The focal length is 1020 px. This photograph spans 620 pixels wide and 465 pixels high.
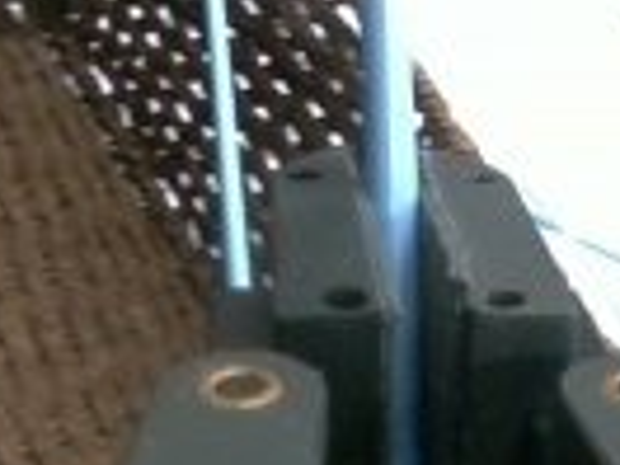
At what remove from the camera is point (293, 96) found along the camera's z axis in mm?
302

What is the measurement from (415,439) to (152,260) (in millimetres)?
248

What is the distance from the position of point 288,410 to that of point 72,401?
0.226 m

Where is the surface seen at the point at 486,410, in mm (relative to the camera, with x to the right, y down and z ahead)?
(15, 16, 88)

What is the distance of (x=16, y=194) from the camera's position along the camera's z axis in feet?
1.068

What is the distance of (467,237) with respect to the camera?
10.1 centimetres

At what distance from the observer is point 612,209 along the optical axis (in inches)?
21.85

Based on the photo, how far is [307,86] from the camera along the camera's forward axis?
0.297 m

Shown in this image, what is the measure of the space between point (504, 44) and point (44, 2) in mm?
310

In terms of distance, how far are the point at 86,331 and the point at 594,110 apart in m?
0.404

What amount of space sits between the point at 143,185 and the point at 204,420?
28.5cm

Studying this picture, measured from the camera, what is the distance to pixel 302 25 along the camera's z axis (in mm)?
296

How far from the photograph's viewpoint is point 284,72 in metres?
0.303

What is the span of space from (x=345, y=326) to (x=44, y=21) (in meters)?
0.316

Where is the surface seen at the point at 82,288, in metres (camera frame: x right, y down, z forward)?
(-0.070, 0.018, 0.317)

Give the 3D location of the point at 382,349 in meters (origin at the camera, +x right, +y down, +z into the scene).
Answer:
(0.006, 0.011, 0.090)

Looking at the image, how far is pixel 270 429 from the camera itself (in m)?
0.074

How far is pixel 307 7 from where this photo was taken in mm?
294
